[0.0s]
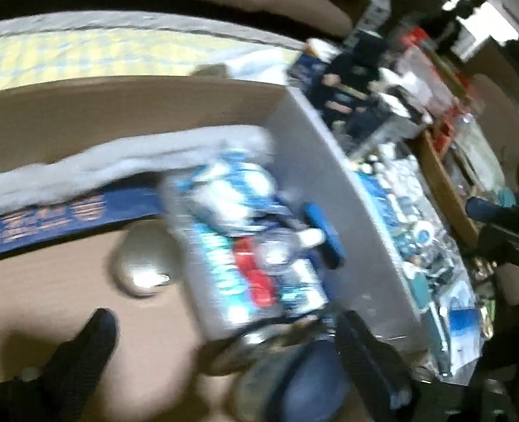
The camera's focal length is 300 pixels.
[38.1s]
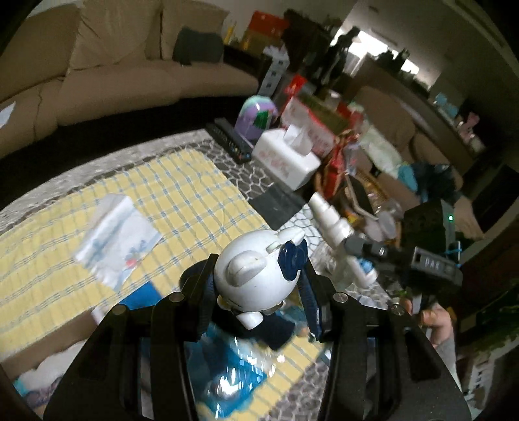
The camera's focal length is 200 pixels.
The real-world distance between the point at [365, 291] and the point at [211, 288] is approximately 47.4 cm.
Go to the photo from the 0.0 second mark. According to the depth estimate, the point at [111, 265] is 20.1 cm from the camera.
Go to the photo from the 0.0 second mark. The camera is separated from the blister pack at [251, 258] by 21.7 cm.
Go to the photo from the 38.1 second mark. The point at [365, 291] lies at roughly 42.6 cm from the camera.
